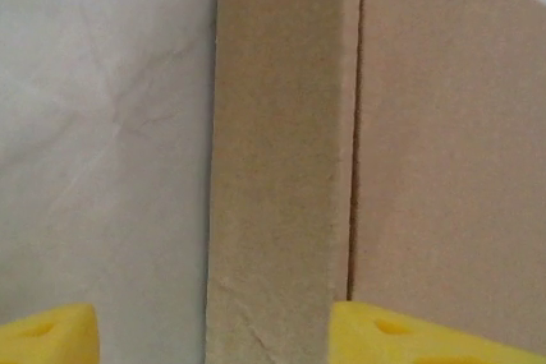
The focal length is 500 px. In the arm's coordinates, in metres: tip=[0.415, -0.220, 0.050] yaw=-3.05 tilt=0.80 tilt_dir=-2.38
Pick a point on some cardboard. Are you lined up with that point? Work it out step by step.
Cardboard: pixel (407, 100)
Going straight down, the gripper lands at: (130, 293)
Error right in the picture ~ 0.041 m
Error up in the picture ~ 0.042 m
Picture right, in the arm's axes = (cos(yaw), sin(yaw)) = (cos(-3.05), sin(-3.05)) = (-0.996, -0.091)
Picture up, in the arm's axes = (-sin(yaw), cos(yaw)) = (0.091, -0.996)
Move = error right * picture right + error up * picture up = 0.041 * (-0.996, -0.091) + 0.042 * (0.091, -0.996) = (-0.037, -0.046) m
Target = tip + move = (0.415, -0.220) + (-0.037, -0.046) = (0.378, -0.266) m
Length of the move = sqrt((-0.037)**2 + (-0.046)**2) = 0.059 m
Lined up (within 0.02 m)? 0.059 >= 0.02, so no
